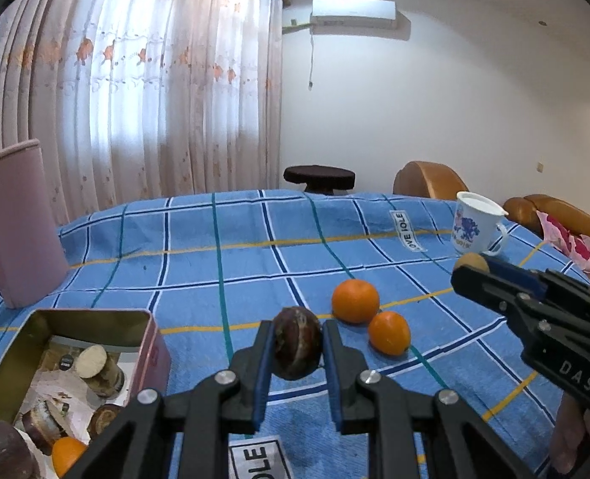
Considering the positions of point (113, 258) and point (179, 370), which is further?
point (113, 258)

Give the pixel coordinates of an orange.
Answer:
[66, 459]

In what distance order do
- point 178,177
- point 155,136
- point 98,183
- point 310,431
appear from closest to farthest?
1. point 310,431
2. point 98,183
3. point 155,136
4. point 178,177

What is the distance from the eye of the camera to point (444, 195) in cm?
119.6

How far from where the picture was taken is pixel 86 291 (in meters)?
0.245

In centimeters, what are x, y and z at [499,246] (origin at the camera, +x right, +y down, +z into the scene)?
(36.1, 0.2, 35.4)

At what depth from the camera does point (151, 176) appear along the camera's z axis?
112.9 centimetres

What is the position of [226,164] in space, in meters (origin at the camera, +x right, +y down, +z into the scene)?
(-0.471, -0.526, 1.710)

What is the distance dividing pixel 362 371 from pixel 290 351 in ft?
0.148

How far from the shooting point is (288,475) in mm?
103

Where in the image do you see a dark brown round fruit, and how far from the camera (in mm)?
(296, 340), 113 mm

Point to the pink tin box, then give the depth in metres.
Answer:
(153,346), 0.150 metres

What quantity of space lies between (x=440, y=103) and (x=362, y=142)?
3.022 feet

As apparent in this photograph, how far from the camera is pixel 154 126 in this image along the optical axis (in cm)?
106.5

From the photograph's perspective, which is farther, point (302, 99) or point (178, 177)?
point (302, 99)

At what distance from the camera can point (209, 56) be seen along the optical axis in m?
1.232

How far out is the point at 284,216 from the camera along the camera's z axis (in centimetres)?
39.7

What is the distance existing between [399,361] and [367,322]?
0.053 metres

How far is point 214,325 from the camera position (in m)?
0.223

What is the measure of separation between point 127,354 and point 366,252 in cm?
32.7
